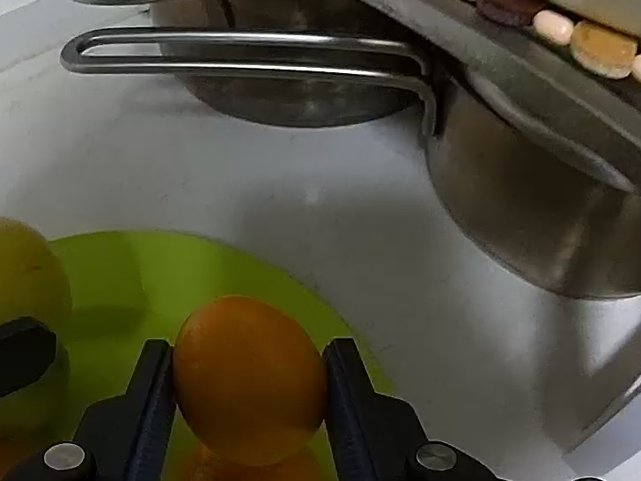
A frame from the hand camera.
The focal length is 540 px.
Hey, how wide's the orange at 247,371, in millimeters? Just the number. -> 31
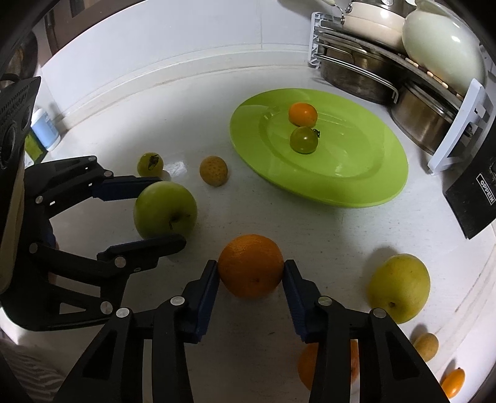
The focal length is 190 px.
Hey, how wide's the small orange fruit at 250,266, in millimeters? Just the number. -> 38
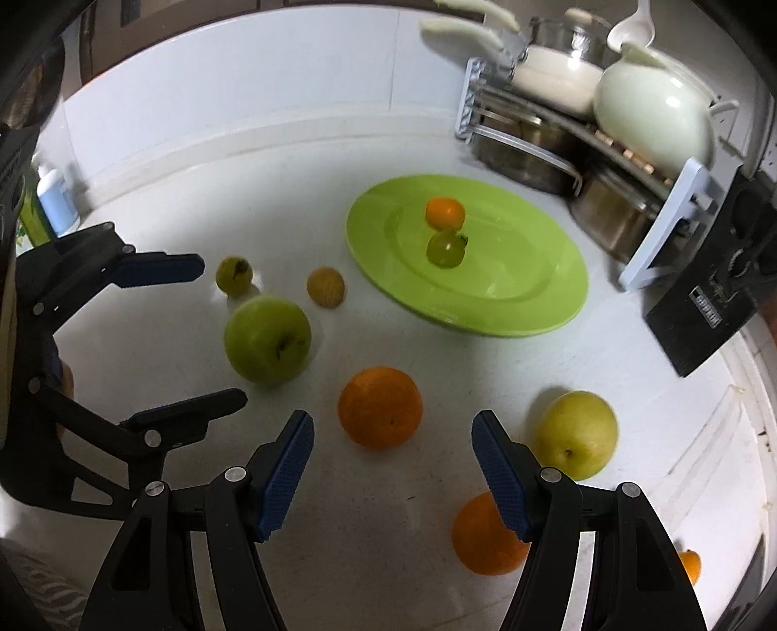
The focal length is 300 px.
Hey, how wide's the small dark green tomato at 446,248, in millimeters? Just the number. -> 29
